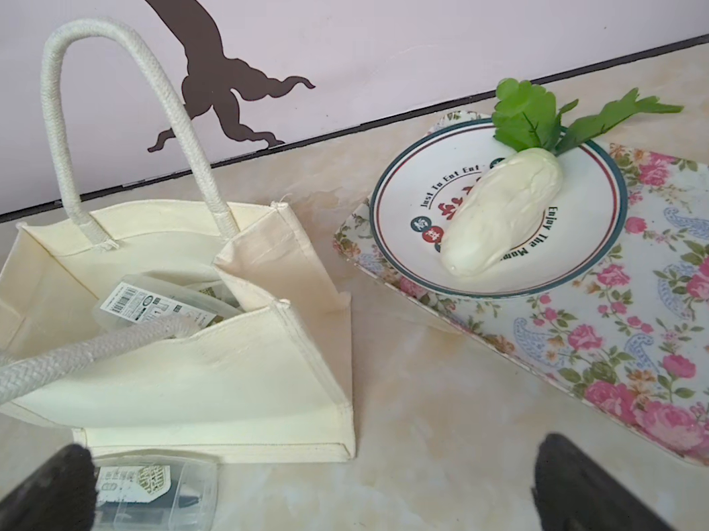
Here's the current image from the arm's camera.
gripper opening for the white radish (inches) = 2
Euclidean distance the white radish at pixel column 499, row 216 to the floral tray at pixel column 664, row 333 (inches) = 5
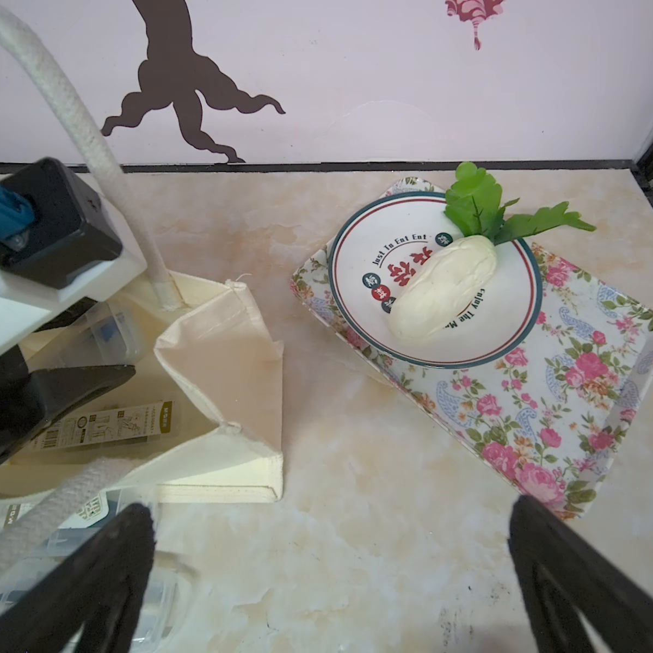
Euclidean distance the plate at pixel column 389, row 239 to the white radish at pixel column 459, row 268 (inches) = 4
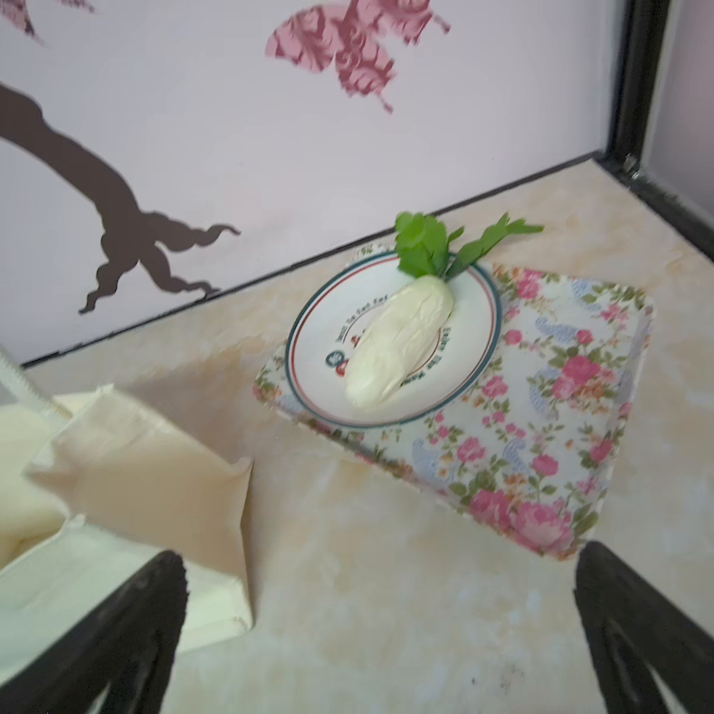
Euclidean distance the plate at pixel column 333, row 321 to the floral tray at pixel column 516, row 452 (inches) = 8
